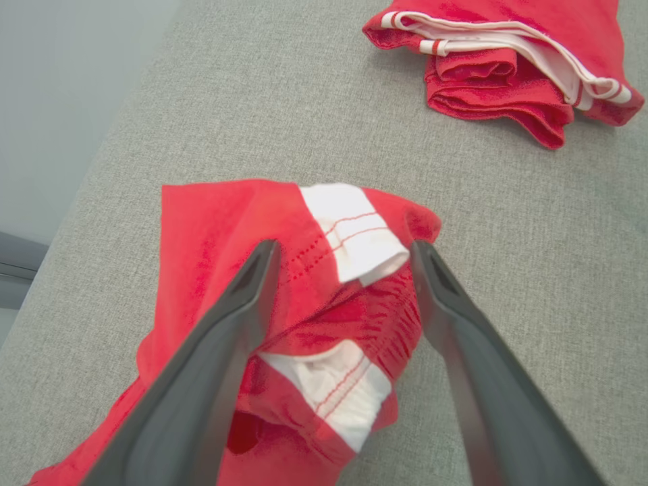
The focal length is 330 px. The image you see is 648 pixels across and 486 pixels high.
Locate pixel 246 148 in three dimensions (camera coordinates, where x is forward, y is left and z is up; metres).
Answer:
(0.214, 0.049, 0.061)

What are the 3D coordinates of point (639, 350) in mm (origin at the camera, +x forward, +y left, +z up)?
(166, -169, -58)

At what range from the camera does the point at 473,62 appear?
0.194m

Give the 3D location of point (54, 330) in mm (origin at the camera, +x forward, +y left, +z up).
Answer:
(187, 151, -49)

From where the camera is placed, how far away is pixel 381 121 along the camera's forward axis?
21.6 centimetres

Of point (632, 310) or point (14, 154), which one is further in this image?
point (14, 154)

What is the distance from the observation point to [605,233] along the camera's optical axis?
0.607 ft

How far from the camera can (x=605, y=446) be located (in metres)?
0.154

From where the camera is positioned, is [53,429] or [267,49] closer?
[53,429]

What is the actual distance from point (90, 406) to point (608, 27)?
388 millimetres

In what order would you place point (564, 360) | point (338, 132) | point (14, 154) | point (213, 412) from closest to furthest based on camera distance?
point (213, 412)
point (564, 360)
point (338, 132)
point (14, 154)

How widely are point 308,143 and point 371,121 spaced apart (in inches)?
1.78

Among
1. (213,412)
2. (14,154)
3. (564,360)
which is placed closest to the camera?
(213,412)

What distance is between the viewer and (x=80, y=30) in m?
0.490

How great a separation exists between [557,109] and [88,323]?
29.7 centimetres

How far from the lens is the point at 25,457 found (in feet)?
0.577

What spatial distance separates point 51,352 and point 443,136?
0.869ft

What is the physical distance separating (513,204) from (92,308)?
251 millimetres

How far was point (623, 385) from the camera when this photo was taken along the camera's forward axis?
0.162m

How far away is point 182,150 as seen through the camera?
216 millimetres

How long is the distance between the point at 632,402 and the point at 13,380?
33.7 centimetres

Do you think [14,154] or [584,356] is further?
[14,154]

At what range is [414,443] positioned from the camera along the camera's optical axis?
15.4cm
